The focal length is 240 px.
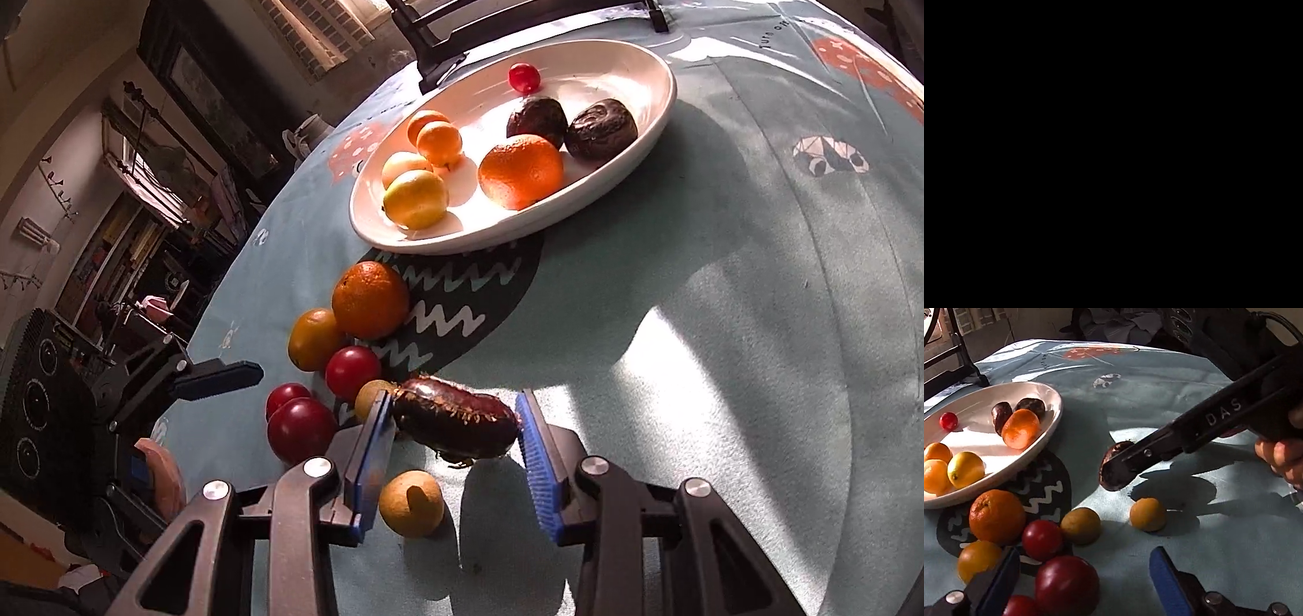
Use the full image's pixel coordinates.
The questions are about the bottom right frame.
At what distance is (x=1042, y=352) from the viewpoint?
560 millimetres

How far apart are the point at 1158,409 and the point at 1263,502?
0.179 m

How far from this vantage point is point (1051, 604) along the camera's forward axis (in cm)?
11.4

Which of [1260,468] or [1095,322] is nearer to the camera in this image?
[1260,468]

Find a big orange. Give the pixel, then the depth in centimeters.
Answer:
(997, 516), 16.0 centimeters

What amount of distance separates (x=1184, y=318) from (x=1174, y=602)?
17.1 centimetres

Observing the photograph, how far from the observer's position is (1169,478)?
22.0cm

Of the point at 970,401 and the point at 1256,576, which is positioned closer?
the point at 1256,576

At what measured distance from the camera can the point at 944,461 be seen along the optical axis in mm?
219

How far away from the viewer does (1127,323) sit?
1.109 meters

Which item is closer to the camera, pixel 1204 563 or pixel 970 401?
pixel 1204 563

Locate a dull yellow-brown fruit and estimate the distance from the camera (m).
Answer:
[1080, 525], 0.165 m

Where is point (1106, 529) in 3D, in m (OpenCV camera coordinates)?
(-0.005, 0.052, 0.184)

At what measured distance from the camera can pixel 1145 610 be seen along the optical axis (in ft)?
0.433

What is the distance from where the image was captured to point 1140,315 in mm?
1160

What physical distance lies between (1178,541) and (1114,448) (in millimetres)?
85

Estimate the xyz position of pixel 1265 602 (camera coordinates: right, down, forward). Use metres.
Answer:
(0.109, 0.091, 0.122)

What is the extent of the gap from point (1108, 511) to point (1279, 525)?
5.81 inches

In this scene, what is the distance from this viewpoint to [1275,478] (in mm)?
200
